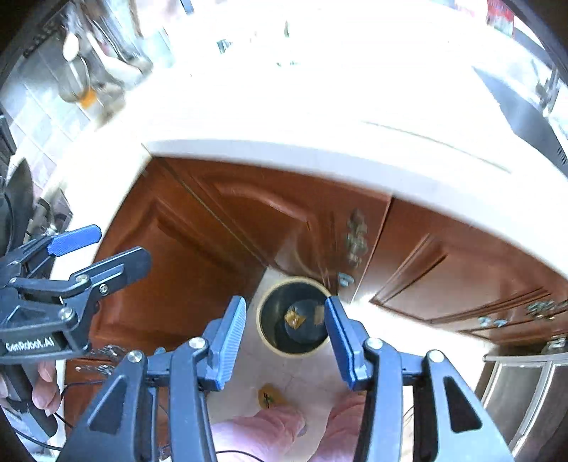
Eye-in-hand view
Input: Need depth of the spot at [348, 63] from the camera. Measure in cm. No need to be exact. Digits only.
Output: 20
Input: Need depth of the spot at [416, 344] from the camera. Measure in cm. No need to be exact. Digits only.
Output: 65
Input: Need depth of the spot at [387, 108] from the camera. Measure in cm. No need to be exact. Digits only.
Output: 14
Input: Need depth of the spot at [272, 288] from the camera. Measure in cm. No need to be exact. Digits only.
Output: 65
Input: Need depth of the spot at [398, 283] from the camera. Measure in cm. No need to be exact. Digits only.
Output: 40
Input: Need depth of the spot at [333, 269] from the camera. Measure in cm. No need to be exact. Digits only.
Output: 45
